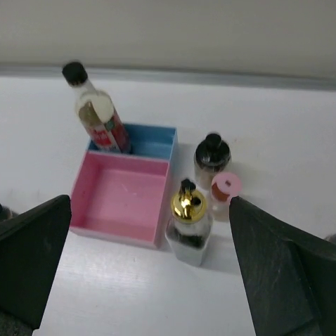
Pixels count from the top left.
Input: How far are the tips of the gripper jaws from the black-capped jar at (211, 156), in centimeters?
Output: roughly 31.9cm
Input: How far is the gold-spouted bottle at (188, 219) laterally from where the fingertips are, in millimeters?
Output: 34mm to the right.
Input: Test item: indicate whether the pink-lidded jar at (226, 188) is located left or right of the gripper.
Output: Right.
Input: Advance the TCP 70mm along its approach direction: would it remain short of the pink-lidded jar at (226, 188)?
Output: Yes.
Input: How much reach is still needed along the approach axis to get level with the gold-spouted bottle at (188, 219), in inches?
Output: Still 2.1in.
